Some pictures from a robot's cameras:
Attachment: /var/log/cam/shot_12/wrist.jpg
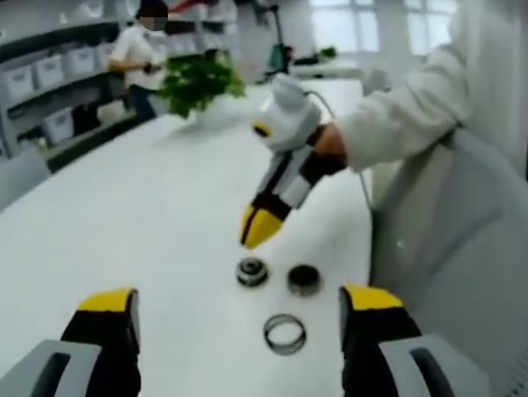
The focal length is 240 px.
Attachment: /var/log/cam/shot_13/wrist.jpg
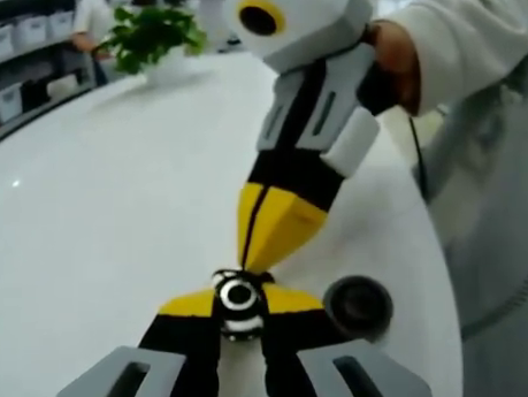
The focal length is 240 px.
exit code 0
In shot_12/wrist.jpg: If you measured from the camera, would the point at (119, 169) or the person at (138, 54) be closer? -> The point at (119, 169) is closer to the camera.
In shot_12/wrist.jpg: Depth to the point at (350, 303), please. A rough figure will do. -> Somewhere near 10 cm.
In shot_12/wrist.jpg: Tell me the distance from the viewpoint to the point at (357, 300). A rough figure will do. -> Around 10 cm.
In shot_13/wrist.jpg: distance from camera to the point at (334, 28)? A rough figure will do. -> Estimated at 9 cm.
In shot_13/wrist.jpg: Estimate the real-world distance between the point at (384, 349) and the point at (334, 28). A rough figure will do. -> They're about 17 cm apart.
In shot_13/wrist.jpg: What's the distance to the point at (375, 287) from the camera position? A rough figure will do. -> 12 cm.
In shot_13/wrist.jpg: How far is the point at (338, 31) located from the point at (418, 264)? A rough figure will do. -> It's about 16 cm.
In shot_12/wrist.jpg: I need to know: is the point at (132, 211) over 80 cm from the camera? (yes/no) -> No
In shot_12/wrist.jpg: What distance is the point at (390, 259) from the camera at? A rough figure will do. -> That's 31 cm.
